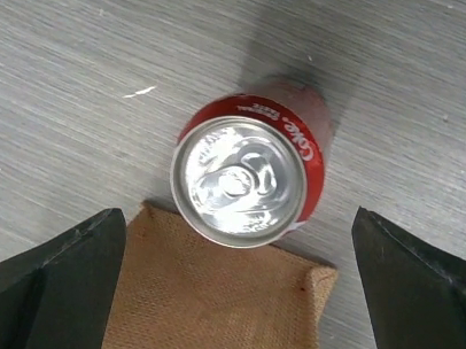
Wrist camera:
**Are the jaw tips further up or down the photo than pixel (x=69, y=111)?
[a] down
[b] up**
a

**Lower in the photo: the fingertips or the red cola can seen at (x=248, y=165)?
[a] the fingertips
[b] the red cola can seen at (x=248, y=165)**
a

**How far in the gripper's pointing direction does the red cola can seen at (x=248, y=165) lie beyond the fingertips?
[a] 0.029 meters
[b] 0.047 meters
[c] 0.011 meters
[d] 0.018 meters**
a

